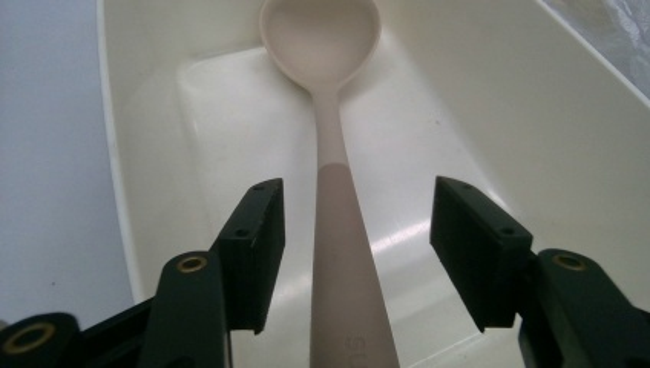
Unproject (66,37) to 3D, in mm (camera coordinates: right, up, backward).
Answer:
(-207, 117, -264)

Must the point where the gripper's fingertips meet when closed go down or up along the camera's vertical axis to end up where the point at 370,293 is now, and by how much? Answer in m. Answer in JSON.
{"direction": "down", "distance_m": 0.019}

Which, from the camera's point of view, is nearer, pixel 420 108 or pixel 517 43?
pixel 517 43

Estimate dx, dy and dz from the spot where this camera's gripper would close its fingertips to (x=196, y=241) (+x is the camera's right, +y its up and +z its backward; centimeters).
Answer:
(-7.4, -2.1, -5.4)

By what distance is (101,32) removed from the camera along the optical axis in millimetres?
134

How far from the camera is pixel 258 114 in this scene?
238 millimetres

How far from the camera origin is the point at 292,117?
238 mm

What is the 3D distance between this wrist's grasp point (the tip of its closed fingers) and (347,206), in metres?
0.011

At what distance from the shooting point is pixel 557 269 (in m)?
0.064

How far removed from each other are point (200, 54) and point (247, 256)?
0.232 meters

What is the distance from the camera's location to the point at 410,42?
0.874 ft

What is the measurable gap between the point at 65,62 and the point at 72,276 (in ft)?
0.566

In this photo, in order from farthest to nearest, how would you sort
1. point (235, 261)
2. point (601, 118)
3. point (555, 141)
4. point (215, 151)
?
1. point (215, 151)
2. point (555, 141)
3. point (601, 118)
4. point (235, 261)

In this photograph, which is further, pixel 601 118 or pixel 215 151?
pixel 215 151

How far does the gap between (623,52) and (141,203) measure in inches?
15.76

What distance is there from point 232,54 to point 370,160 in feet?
0.463

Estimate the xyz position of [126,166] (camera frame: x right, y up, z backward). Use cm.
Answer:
(-6.7, 0.6, -11.1)

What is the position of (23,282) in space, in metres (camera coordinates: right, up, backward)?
(-0.160, -0.052, -0.175)

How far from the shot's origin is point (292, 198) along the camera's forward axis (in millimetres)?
208

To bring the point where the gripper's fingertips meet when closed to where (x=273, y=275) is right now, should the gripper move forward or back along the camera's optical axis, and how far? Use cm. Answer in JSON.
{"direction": "back", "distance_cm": 2.6}

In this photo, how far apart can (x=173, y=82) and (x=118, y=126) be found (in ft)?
0.452

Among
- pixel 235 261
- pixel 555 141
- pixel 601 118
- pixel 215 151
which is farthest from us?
pixel 215 151

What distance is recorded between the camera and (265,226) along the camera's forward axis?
82 millimetres

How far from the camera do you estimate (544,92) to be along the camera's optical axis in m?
0.176

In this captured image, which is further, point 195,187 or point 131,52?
point 195,187

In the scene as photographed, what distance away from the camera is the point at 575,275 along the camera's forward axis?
62mm

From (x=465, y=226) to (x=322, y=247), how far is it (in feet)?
0.122
